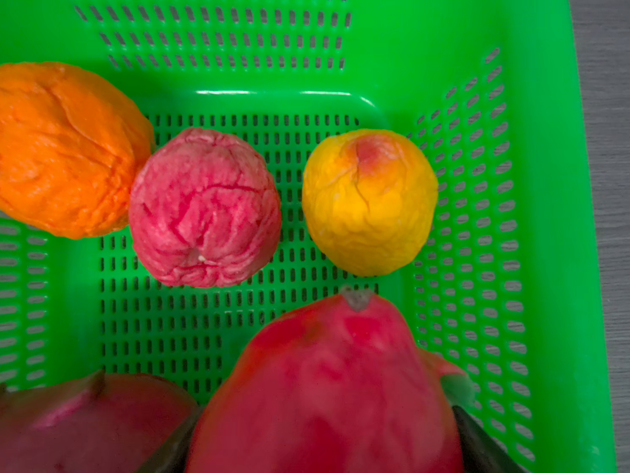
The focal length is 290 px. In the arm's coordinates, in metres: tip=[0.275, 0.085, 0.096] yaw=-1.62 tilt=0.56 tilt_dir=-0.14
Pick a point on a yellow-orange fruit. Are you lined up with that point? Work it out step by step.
Yellow-orange fruit: at (370, 201)
Where the gripper would land: (334, 420)
Error right in the picture ≈ 0.015 m
Error up in the picture ≈ 0.073 m
Picture right, in the arm's axes = (cos(yaw), sin(yaw)) = (cos(-1.62), sin(-1.62)) = (-0.049, -0.999)
Picture up, in the arm's axes = (-sin(yaw), cos(yaw)) = (0.999, -0.049)
Move = error right * picture right + error up * picture up = 0.015 * (-0.049, -0.999) + 0.073 * (0.999, -0.049) = (0.072, -0.019) m
Goal = tip + move = (0.275, 0.085) + (0.072, -0.019) = (0.347, 0.066) m
Length of the move = sqrt(0.072^2 + (-0.019)^2) = 0.074 m
Lined up (within 0.02 m)? 0.074 >= 0.02, so no
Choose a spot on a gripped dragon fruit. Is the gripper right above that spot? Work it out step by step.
Gripped dragon fruit: at (326, 398)
Where the gripper would land: (334, 420)
Error right in the picture ≈ -0.004 m
Error up in the picture ≈ 0.019 m
Picture right, in the arm's axes = (cos(yaw), sin(yaw)) = (cos(-1.62), sin(-1.62)) = (-0.049, -0.999)
Picture up, in the arm's axes = (-sin(yaw), cos(yaw)) = (0.999, -0.049)
Move = error right * picture right + error up * picture up = -0.004 * (-0.049, -0.999) + 0.019 * (0.999, -0.049) = (0.019, 0.003) m
Goal = tip + move = (0.275, 0.085) + (0.019, 0.003) = (0.294, 0.088) m
Length of the move = sqrt(0.019^2 + 0.003^2) = 0.019 m
Lined up (within 0.02 m)? 0.019 < 0.02, so yes
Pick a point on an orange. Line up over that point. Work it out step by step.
Orange: at (53, 150)
Where the gripper would land: (334, 420)
Error right in the picture ≈ -0.110 m
Error up in the picture ≈ 0.090 m
Picture right, in the arm's axes = (cos(yaw), sin(yaw)) = (cos(-1.62), sin(-1.62)) = (-0.049, -0.999)
Picture up, in the arm's axes = (-sin(yaw), cos(yaw)) = (0.999, -0.049)
Move = error right * picture right + error up * picture up = -0.110 * (-0.049, -0.999) + 0.090 * (0.999, -0.049) = (0.095, 0.105) m
Goal = tip + move = (0.275, 0.085) + (0.095, 0.105) = (0.370, 0.190) m
Length of the move = sqrt(0.095^2 + 0.105^2) = 0.142 m
Lined up to begin with (within 0.02 m)? 0.142 >= 0.02, so no
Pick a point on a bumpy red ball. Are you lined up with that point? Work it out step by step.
Bumpy red ball: at (204, 207)
Where the gripper would land: (334, 420)
Error right in the picture ≈ -0.050 m
Error up in the picture ≈ 0.070 m
Picture right, in the arm's axes = (cos(yaw), sin(yaw)) = (cos(-1.62), sin(-1.62)) = (-0.049, -0.999)
Picture up, in the arm's axes = (-sin(yaw), cos(yaw)) = (0.999, -0.049)
Move = error right * picture right + error up * picture up = -0.050 * (-0.049, -0.999) + 0.070 * (0.999, -0.049) = (0.072, 0.047) m
Goal = tip + move = (0.275, 0.085) + (0.072, 0.047) = (0.347, 0.132) m
Length of the move = sqrt(0.072^2 + 0.047^2) = 0.086 m
Lined up (within 0.02 m)? 0.086 >= 0.02, so no
